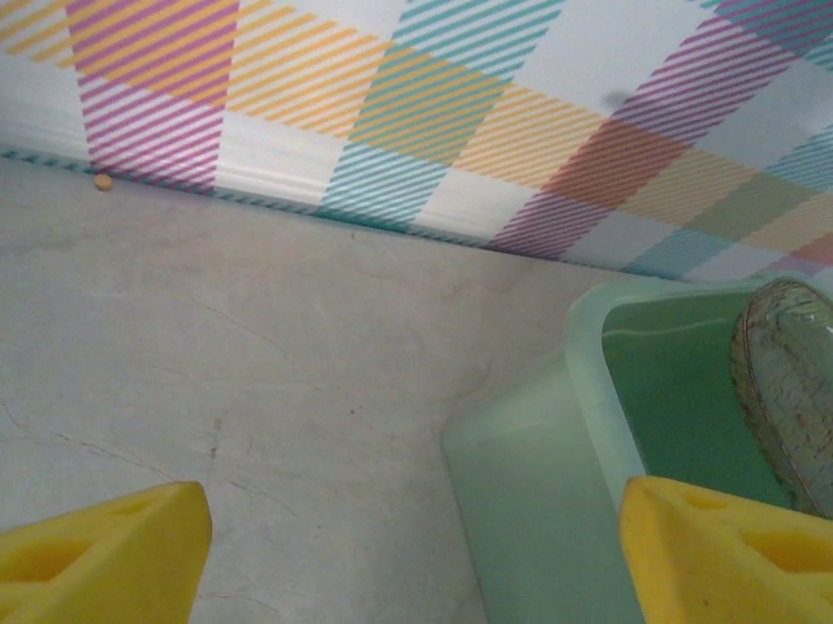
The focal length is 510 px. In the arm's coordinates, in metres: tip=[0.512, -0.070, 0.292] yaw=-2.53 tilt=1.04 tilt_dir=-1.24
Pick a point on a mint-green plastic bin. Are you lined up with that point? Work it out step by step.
Mint-green plastic bin: at (634, 399)
Spot straight below the gripper: (226, 575)
Offset right in the image ≈ 0.336 m
Offset up in the image ≈ 0.148 m
Image right, in the arm's axes = (cos(yaw), sin(yaw)) = (cos(-2.53), sin(-2.53)) = (-0.819, -0.574)
Image up, in the arm's axes = (-sin(yaw), cos(yaw)) = (0.574, -0.819)
Move = offset right × image right + offset up × image up = 0.336 × (-0.819, -0.574) + 0.148 × (0.574, -0.819) = (-0.190, -0.314) m
New position = tip + move = (0.512, -0.070) + (-0.190, -0.314) = (0.322, -0.384) m
Length of the move = √((-0.190)² + (-0.314)²) = 0.367 m
Lined up (within 0.02 m)? 0.367 ≥ 0.02, so no
